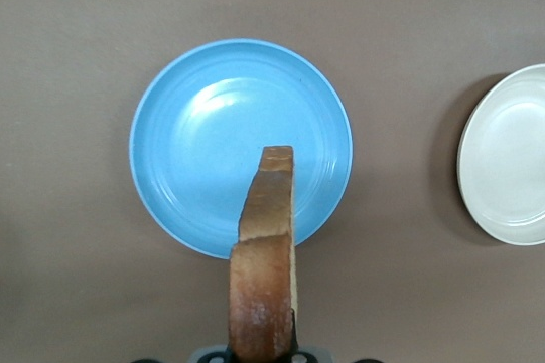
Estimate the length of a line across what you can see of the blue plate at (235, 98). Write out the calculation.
True span ≈ 20.3 cm
Opposite edges: (131, 168), (349, 123)
Span in the image = √((349 − 131)² + (168 − 123)²) = 223 px
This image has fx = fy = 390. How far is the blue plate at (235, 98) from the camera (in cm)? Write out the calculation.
Depth = focal length × true span / span in the image = 390 × 20.3 / 223 = 35.5 cm
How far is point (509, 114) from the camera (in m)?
0.426
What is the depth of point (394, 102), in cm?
40.6
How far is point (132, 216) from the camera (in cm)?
36.8
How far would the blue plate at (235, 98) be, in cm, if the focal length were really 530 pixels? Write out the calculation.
Depth = focal length × true span / span in the image = 530 × 20.3 / 223 = 48.2 cm
